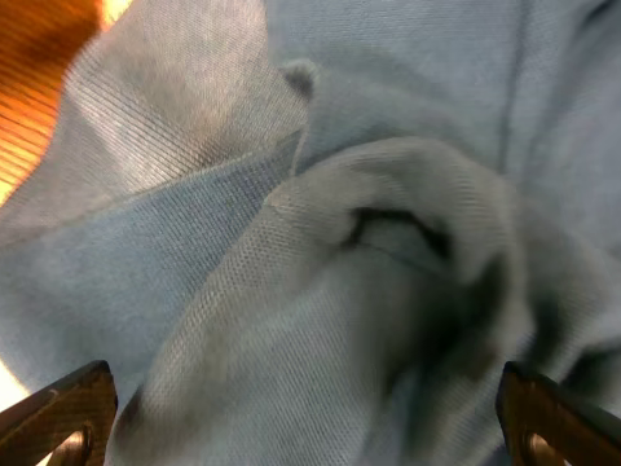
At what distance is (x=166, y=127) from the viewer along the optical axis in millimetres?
112

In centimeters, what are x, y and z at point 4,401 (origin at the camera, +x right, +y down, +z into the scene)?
(-9.7, 5.4, 13.2)

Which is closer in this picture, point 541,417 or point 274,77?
point 541,417

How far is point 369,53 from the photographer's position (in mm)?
120

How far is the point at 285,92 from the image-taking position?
0.380 ft

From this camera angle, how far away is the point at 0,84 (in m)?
0.118

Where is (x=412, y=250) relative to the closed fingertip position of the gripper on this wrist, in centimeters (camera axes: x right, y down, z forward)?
(3.1, -2.9, 3.0)

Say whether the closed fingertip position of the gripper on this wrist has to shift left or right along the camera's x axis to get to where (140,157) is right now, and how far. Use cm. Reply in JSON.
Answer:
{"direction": "left", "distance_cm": 4.5}

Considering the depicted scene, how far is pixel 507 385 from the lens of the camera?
0.091 meters

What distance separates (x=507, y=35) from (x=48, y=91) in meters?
0.135

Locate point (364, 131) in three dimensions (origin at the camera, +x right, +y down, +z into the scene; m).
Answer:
(0.015, -0.028, 0.117)

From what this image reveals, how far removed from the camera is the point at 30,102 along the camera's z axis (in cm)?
12.0

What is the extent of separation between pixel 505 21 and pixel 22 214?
151mm

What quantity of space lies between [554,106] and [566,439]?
0.099m

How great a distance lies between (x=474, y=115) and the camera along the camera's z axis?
0.414ft

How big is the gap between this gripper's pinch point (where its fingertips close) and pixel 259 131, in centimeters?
6.6

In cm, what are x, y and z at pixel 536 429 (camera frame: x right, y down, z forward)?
(4.4, 3.8, 8.0)

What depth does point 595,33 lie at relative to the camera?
129mm

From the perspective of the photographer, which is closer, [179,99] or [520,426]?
[520,426]

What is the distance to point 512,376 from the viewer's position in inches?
3.50

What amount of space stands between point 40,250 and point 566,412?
12.9cm

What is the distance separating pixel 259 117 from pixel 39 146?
0.066 meters

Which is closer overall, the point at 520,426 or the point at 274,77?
the point at 520,426

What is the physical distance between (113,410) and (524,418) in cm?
8.9
